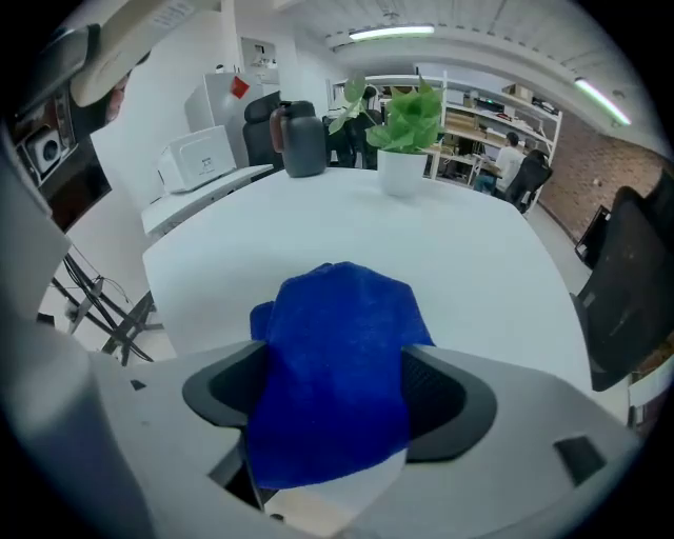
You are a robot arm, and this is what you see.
Of the surface at (x=427, y=208) and the surface at (x=469, y=238), the camera is farther from the surface at (x=427, y=208).
The z-distance from the camera to the surface at (x=470, y=241) is 184 millimeters.
Measured from the camera, the farther of the surface at (x=445, y=165) and the surface at (x=248, y=241) is the surface at (x=445, y=165).
Behind the surface at (x=353, y=253), at a greater camera distance, sits the surface at (x=264, y=192), by 200 millimeters.
The surface at (x=427, y=208) and the surface at (x=445, y=165) sit about 3365 millimeters from each other.
Straight-line distance, the surface at (x=469, y=238) to the surface at (x=470, y=241): 8 millimeters.
